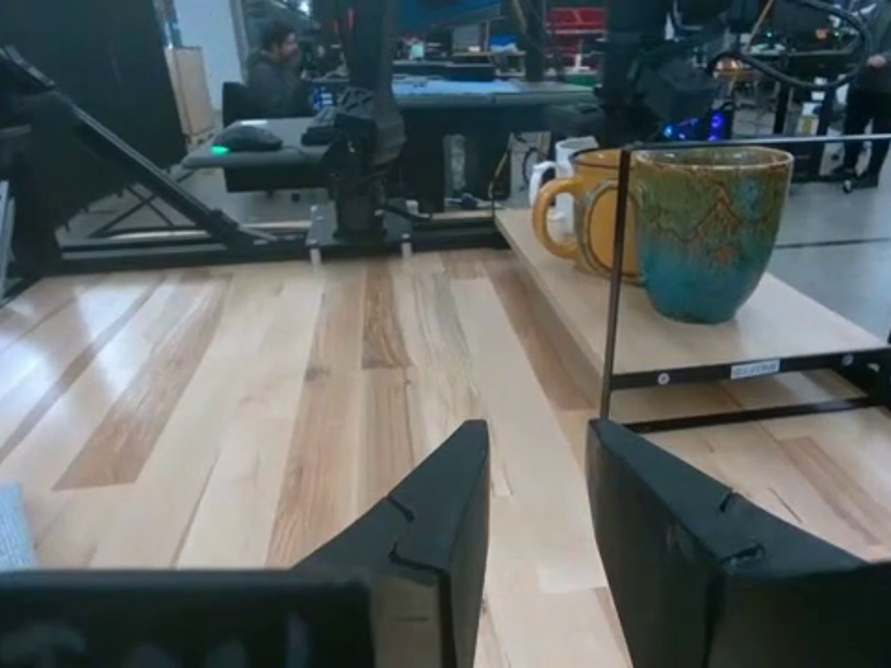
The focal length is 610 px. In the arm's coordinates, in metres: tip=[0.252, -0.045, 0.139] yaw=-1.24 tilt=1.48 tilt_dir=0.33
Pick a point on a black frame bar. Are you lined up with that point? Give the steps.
Black frame bar: pixel (878, 359)
Going straight down, the gripper lands: below the image
Offset right in the image ≈ 0.264 m
Offset up in the image ≈ 0.270 m
Image right, in the arm's axes = (cos(yaw), sin(yaw)) = (cos(-1.24), sin(-1.24)) = (0.325, -0.946)
Image up, in the arm's axes = (-sin(yaw), cos(yaw)) = (0.946, 0.325)
Move = offset right × image right + offset up × image up = 0.264 × (0.325, -0.946) + 0.270 × (0.946, 0.325) = (0.341, -0.162) m
New position = tip + move = (0.252, -0.045) + (0.341, -0.162) = (0.593, -0.207) m
Distance to move = √(0.341² + (-0.162)²) = 0.378 m
Lined up (within 0.02 m)? 0.378 ≥ 0.02, so no
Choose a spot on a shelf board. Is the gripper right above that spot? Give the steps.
Shelf board: pixel (784, 327)
Going straight down, the gripper lands: below the image
Offset right in the image ≈ 0.211 m
Offset up in the image ≈ 0.302 m
Image right, in the arm's axes = (cos(yaw), sin(yaw)) = (cos(-1.24), sin(-1.24)) = (0.325, -0.946)
Image up, in the arm's axes = (-sin(yaw), cos(yaw)) = (0.946, 0.325)
Move = offset right × image right + offset up × image up = 0.211 × (0.325, -0.946) + 0.302 × (0.946, 0.325) = (0.354, -0.101) m
New position = tip + move = (0.252, -0.045) + (0.354, -0.101) = (0.606, -0.146) m
Distance to move = √(0.354² + (-0.101)²) = 0.368 m
Lined up (within 0.02 m)? 0.368 ≥ 0.02, so no
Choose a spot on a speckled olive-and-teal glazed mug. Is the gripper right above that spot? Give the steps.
Speckled olive-and-teal glazed mug: pixel (710, 192)
Going straight down, the gripper lands: below the image
Offset right in the image ≈ 0.135 m
Offset up in the image ≈ 0.293 m
Image right, in the arm's axes = (cos(yaw), sin(yaw)) = (cos(-1.24), sin(-1.24)) = (0.325, -0.946)
Image up, in the arm's axes = (-sin(yaw), cos(yaw)) = (0.946, 0.325)
Move = offset right × image right + offset up × image up = 0.135 × (0.325, -0.946) + 0.293 × (0.946, 0.325) = (0.321, -0.032) m
New position = tip + move = (0.252, -0.045) + (0.321, -0.032) = (0.573, -0.077) m
Distance to move = √(0.321² + (-0.032)²) = 0.323 m
Lined up (within 0.02 m)? 0.323 ≥ 0.02, so no
